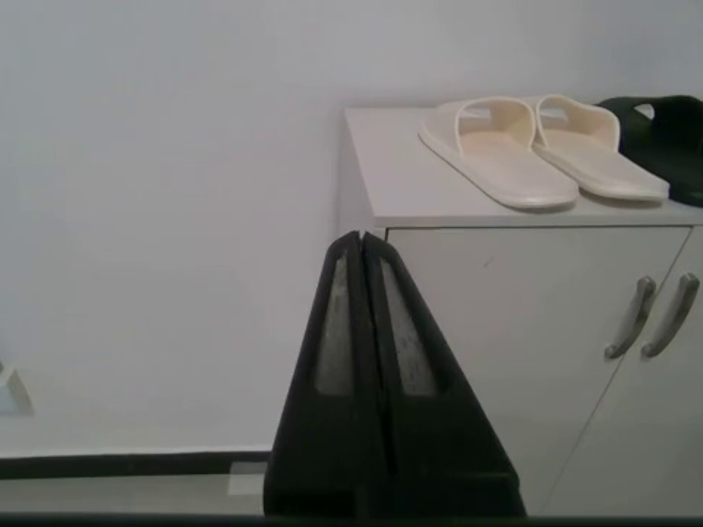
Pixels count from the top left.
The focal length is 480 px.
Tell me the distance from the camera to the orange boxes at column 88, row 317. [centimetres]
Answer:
I can't see the orange boxes here.
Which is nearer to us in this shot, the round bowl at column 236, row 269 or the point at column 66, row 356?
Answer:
I can't tell, because I don't see any round bowl.
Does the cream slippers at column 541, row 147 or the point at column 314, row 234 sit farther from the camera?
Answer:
the point at column 314, row 234
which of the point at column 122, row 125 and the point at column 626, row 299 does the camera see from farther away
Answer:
the point at column 122, row 125
